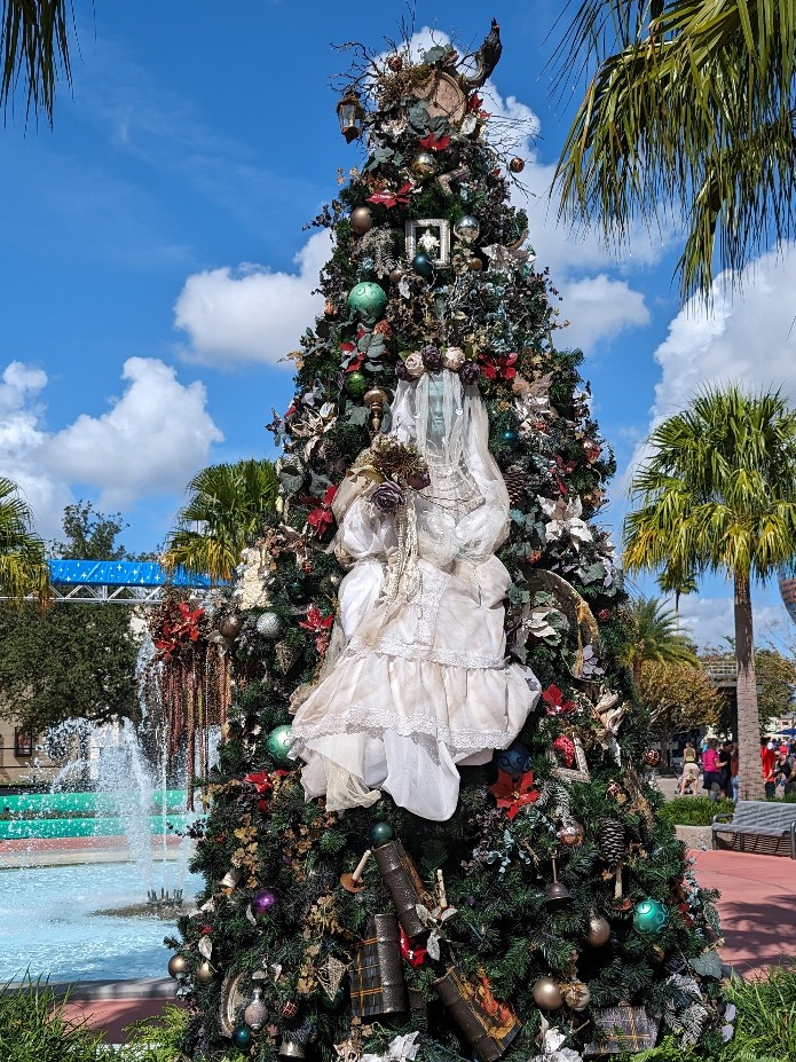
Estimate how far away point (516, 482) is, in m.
4.455
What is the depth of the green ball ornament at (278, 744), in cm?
442.6
